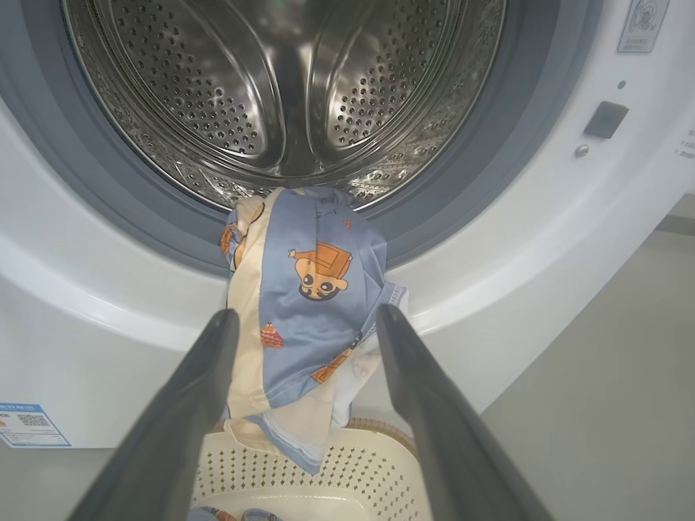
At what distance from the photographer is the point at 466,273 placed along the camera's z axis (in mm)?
324

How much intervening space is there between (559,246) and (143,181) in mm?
334

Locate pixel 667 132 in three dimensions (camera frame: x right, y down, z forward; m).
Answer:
(0.211, -0.084, 0.245)

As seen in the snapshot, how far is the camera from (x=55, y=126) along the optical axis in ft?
0.635

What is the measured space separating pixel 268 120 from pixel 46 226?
38.8 centimetres

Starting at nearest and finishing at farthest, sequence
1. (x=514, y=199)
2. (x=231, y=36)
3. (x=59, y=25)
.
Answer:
(x=59, y=25)
(x=514, y=199)
(x=231, y=36)

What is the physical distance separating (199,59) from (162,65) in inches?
2.12

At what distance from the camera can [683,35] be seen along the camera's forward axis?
218 mm

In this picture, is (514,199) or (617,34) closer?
(617,34)

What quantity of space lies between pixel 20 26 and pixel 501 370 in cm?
51.2

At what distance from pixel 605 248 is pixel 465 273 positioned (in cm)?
11.5

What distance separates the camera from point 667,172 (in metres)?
0.266

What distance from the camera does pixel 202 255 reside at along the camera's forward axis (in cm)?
28.2

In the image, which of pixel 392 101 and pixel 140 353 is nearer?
pixel 140 353

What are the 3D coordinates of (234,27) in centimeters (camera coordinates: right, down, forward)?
(-15.0, -31.2, 46.9)

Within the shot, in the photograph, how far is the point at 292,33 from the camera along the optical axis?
481 mm

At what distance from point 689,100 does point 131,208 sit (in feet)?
1.227

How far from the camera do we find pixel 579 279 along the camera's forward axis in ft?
1.099

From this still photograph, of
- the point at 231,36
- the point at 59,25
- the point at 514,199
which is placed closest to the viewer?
the point at 59,25

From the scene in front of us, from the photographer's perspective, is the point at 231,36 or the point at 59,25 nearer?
the point at 59,25

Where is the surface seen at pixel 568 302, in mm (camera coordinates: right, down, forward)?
(214, 41, 356)

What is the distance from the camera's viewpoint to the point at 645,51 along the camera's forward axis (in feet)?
0.740

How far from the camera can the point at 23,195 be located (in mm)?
214
